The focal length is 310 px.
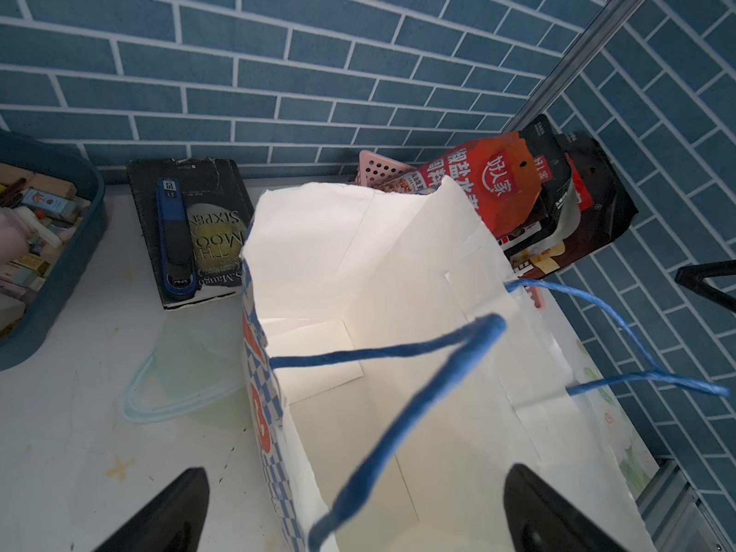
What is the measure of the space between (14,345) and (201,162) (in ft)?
1.01

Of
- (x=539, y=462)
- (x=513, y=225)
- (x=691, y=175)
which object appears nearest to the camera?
(x=539, y=462)

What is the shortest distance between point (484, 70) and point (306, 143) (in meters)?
0.34

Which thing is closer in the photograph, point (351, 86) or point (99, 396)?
point (99, 396)

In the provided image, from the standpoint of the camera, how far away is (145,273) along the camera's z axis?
38.5 centimetres

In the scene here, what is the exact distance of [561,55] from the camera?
0.65m

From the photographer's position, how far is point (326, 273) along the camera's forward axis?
32.2cm

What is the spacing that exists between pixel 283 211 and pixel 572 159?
1.409ft

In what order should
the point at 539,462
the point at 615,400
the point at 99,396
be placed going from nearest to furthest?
the point at 539,462
the point at 99,396
the point at 615,400

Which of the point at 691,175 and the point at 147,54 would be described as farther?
the point at 691,175

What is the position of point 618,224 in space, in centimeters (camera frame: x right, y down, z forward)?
(33.9, -6.4, 43.7)

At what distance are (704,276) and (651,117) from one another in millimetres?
421

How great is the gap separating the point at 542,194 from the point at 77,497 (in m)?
0.61

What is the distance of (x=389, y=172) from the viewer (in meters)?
0.59

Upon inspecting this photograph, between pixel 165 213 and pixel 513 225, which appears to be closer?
pixel 165 213

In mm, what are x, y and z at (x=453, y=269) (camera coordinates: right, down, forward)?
(73, -4, 270)

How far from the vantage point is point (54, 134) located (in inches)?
14.24

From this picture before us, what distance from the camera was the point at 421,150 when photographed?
0.70 m

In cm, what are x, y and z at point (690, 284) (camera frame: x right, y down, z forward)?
(32.1, 0.9, 32.2)

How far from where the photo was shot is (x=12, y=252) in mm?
296

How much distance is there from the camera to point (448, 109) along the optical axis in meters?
0.63

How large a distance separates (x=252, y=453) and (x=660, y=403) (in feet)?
2.60

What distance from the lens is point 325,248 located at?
27.2 cm
